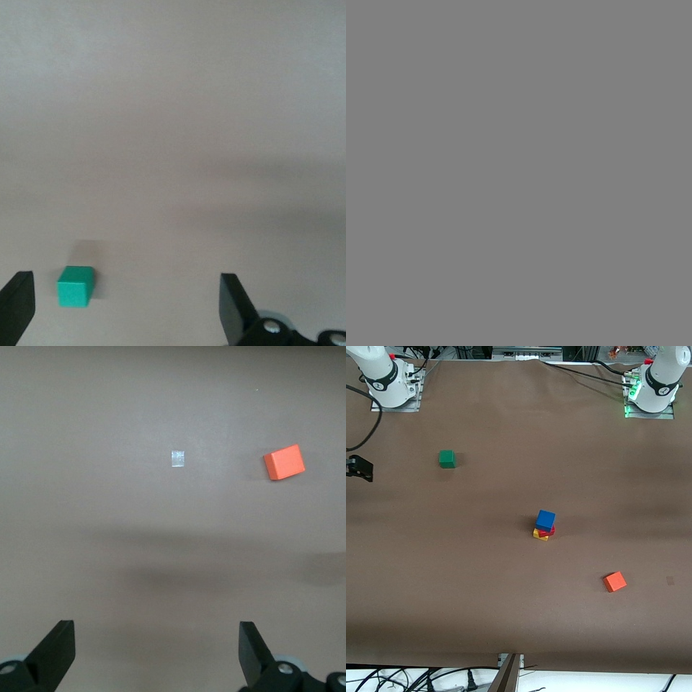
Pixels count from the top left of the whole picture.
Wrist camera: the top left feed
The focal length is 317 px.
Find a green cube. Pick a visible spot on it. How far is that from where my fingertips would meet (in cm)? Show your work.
Where the fingertips would meet: at (130, 281), depth ≈ 16.4 cm
Green cube: at (75, 286), depth ≈ 52.4 cm
Forward = object depth - fingertip depth = 52.4 - 16.4 = 36.0 cm
Right of the fingertips ≈ -11.6 cm
Down from the fingertips ≈ 14.1 cm
Straight-line distance = √(forward² + right² + down²) = √(36.0² + (-11.6)² + 14.1²) = 40.4 cm
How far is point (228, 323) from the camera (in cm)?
13.0
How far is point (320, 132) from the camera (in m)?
0.488
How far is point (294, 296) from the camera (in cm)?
55.9
